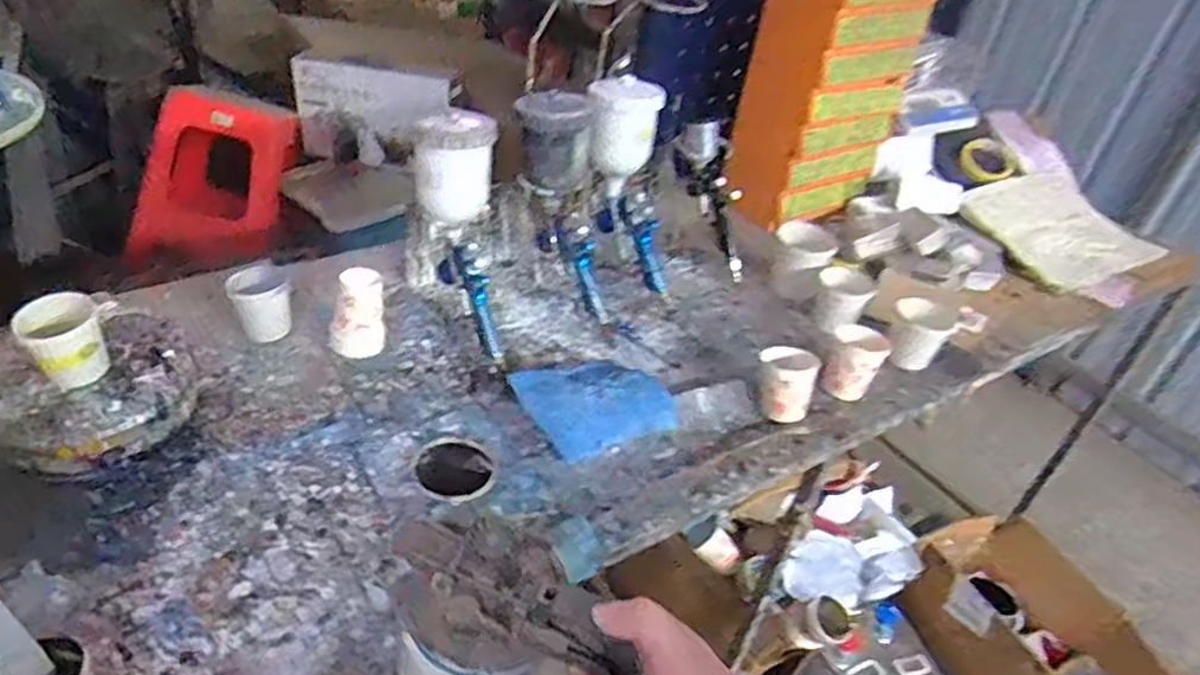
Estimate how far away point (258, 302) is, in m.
0.934
